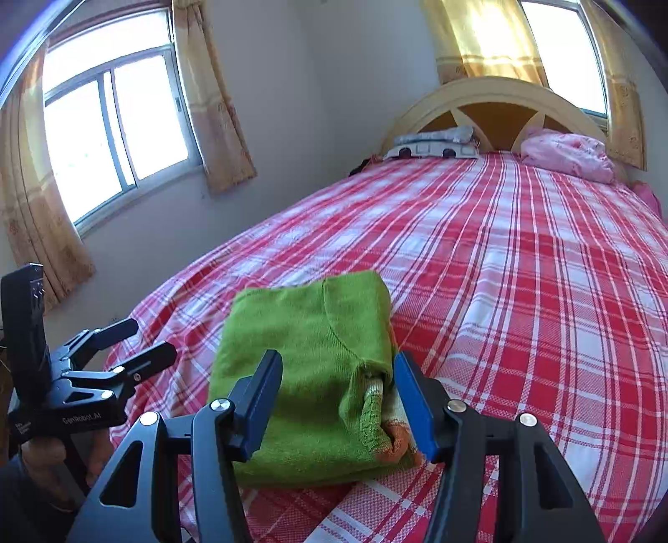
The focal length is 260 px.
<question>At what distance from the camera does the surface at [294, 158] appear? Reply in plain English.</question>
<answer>1.73 metres or so.</answer>
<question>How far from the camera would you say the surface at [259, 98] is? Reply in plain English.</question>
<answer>Approximately 1.38 metres.</answer>
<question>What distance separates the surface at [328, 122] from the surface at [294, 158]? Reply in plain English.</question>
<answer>0.54 metres</answer>
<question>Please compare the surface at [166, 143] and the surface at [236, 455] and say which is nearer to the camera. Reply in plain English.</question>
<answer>The surface at [236, 455] is closer.</answer>
